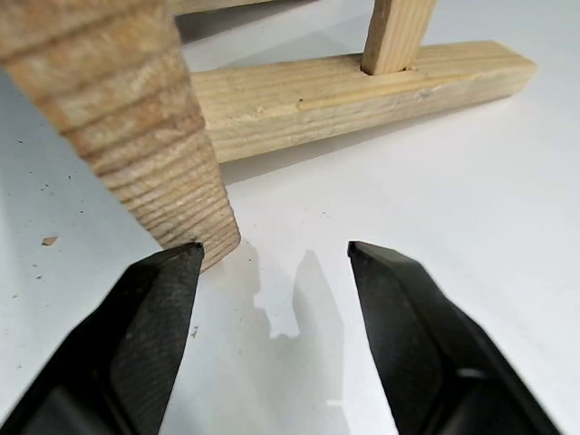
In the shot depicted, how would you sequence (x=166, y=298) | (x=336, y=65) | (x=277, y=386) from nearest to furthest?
(x=166, y=298) → (x=277, y=386) → (x=336, y=65)

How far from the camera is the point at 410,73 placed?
0.16 meters

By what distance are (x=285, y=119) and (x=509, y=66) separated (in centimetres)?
16.0

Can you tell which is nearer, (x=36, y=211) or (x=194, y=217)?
(x=194, y=217)

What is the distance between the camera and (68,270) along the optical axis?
12.3 cm

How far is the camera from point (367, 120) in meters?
0.15

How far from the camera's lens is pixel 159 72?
0.06 metres

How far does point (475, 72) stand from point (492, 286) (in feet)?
0.42

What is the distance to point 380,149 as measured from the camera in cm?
17.4

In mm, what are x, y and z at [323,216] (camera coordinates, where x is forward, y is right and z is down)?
(149, 20, -9)

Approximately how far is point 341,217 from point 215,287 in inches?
2.93

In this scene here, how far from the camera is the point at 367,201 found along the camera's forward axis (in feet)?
0.51

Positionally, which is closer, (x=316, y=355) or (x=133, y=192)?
(x=133, y=192)

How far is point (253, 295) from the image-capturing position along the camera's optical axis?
126mm

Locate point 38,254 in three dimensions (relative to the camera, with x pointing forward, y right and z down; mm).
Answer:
(127, -115, 10)

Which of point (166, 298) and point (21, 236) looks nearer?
point (166, 298)

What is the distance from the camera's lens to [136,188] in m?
0.08

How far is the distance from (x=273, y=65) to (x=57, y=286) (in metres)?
0.15

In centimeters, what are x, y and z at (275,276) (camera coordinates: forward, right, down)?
(13.1, -0.5, 2.1)

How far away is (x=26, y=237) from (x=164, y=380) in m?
0.12

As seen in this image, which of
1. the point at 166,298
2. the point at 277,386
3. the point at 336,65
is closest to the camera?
the point at 166,298

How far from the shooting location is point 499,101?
0.20 meters
